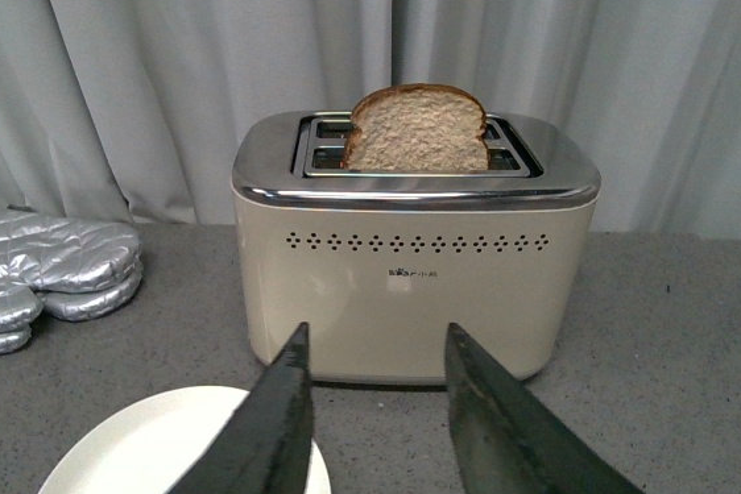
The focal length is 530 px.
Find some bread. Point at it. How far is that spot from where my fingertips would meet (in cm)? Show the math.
Where the fingertips would meet: pixel (364, 336), depth ≈ 10.0 cm
Bread: pixel (409, 127), depth ≈ 34.3 cm
Forward = object depth - fingertip depth = 34.3 - 10.0 = 24.3 cm
Right of the fingertips ≈ 4.8 cm
Down from the fingertips ≈ -8.2 cm
Total distance = √(forward² + right² + down²) = √(24.3² + 4.8² + (-8.2)²) = 26.1 cm
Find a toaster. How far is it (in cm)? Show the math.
Location: (377, 258)
Edges: (238, 247), (582, 250)
Apparent span = √((582 - 238)² + (250 - 247)²) = 344 px
Physical span ≈ 22.9 cm
Depth = focal length × physical span / apparent span = 530 × 22.9 / 344 = 35.3 cm
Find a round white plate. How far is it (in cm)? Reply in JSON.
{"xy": [131, 459], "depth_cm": 36.1}
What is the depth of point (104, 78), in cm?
51.9
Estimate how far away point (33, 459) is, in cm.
36.9
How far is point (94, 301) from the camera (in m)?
0.48
